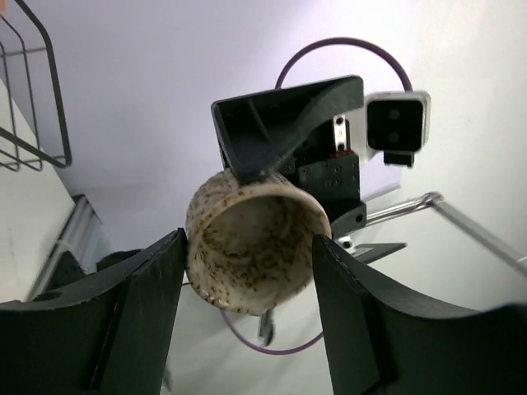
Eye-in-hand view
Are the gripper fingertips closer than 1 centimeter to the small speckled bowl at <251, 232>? no
